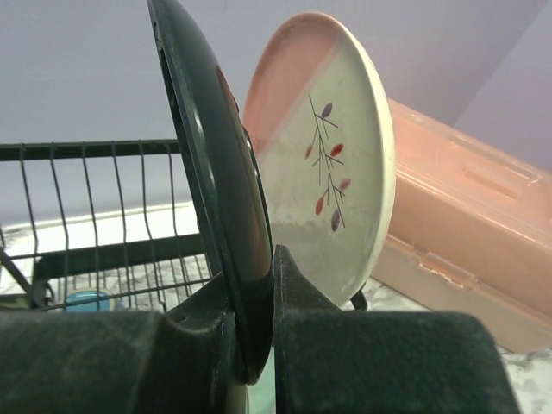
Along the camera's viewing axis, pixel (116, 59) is 38.3 cm out.
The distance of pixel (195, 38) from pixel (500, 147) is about 72.9 cm.
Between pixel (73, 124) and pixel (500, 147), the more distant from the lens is pixel (500, 147).
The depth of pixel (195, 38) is 10.3 cm.
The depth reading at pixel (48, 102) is 39.0 cm.
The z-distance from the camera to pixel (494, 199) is 45.1 cm.
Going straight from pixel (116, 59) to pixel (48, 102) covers 9.6 cm.
